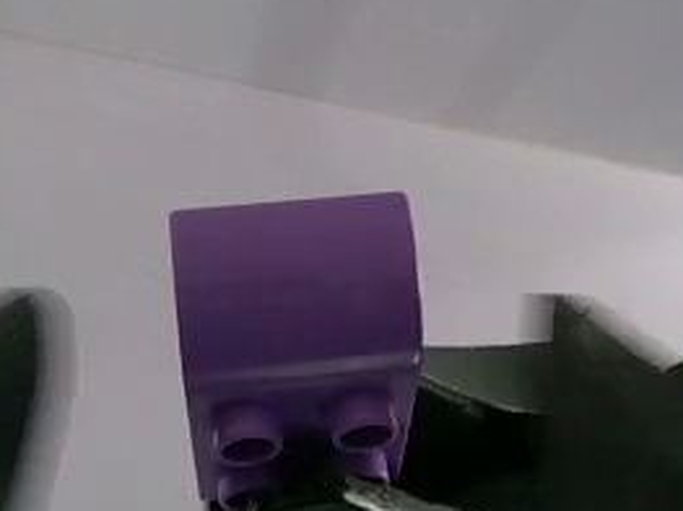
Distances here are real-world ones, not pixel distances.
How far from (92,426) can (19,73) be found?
0.34 meters

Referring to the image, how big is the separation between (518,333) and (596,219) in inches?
6.44

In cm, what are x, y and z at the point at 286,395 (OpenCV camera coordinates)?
(-0.7, 1.9, 13.8)

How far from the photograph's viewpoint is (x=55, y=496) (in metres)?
0.84

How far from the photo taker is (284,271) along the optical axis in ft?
0.44

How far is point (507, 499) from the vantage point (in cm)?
23.1

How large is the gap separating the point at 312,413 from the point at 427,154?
91.2 cm

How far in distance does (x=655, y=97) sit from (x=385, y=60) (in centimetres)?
26.0

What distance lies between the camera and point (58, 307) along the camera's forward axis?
0.89 m

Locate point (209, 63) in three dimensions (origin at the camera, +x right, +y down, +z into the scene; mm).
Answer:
(-128, -186, 977)

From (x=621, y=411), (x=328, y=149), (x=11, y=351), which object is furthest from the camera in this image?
(x=328, y=149)

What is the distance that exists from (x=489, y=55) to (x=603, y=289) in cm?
28.1

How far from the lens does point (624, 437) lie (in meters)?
0.12

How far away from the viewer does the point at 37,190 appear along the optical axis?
0.92 metres

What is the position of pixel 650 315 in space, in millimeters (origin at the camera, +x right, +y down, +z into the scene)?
(317, 60, 1053)

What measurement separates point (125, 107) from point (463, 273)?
1.197 ft

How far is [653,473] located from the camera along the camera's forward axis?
0.11m

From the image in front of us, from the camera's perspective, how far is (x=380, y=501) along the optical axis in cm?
15.5

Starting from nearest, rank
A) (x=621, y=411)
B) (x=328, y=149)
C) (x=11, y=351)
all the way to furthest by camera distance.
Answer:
1. (x=621, y=411)
2. (x=11, y=351)
3. (x=328, y=149)

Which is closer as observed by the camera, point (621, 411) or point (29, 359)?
point (621, 411)

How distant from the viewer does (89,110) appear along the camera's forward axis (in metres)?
0.96

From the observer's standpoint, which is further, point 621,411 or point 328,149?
point 328,149
